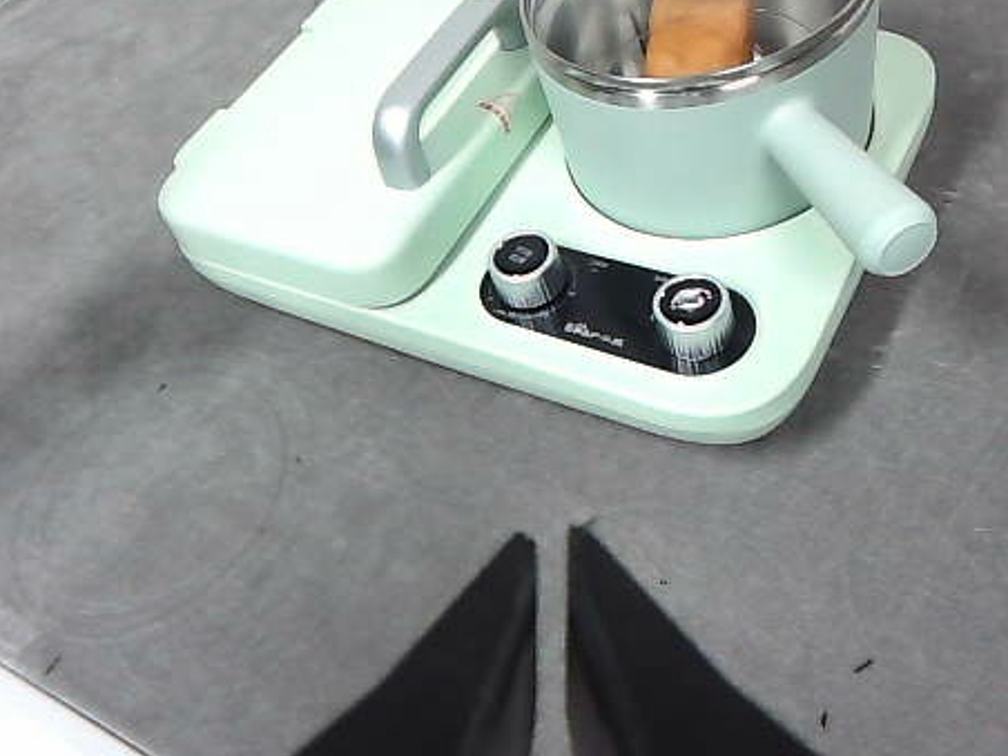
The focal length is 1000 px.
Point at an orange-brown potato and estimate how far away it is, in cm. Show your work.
Position in the image: (699, 25)
Edges: (650, 21), (752, 21)
Size in the image = 752 - 650 = 102 px
True size ~ 4.5 cm
Depth = focal length * true size / size in the image = 1000 * 4.5 / 102 = 44.1 cm
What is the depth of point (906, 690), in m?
0.380
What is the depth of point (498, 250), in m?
0.469
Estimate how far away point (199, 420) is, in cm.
54.7
